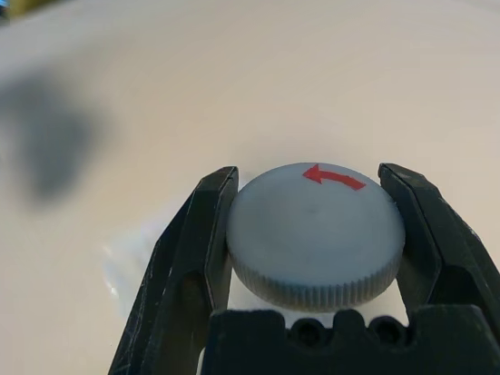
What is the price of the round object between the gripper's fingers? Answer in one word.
Unknown
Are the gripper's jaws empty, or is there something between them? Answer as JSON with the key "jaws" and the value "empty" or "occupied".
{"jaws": "occupied"}
In this image, is the round grey cap at (316, 233) narrower than 0.03 m? Write 1 for yes and 0 for no.
0
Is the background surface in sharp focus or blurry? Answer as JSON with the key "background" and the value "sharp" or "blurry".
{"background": "blurry"}
